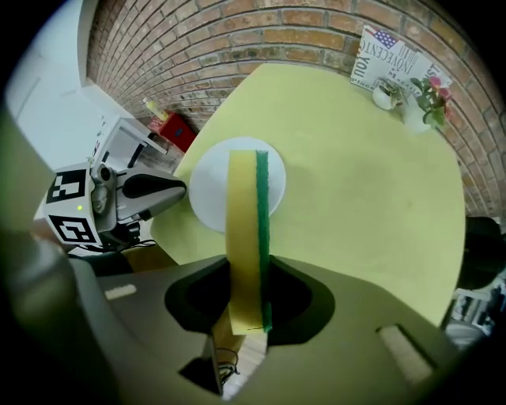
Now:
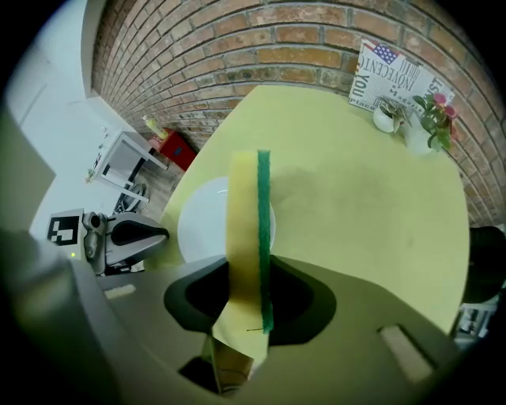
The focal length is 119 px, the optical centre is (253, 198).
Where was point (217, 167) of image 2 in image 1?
[226, 132]
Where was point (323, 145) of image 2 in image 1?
[326, 114]
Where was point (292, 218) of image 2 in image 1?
[299, 172]
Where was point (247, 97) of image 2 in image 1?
[250, 77]
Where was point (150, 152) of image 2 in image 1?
[149, 136]
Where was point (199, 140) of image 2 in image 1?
[200, 121]
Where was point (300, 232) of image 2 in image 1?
[308, 184]
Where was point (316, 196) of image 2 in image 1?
[321, 154]
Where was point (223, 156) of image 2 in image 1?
[232, 122]
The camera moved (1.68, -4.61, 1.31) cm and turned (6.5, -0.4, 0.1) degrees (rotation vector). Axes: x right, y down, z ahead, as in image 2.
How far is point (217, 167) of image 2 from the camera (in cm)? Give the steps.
Match in image 1: (226, 132)
Lens distortion: too large to triangulate
Estimated depth ≈ 21.7 cm
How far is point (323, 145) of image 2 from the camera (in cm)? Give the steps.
Match in image 1: (326, 114)
Lens distortion: too large to triangulate
Estimated depth ≈ 18.5 cm
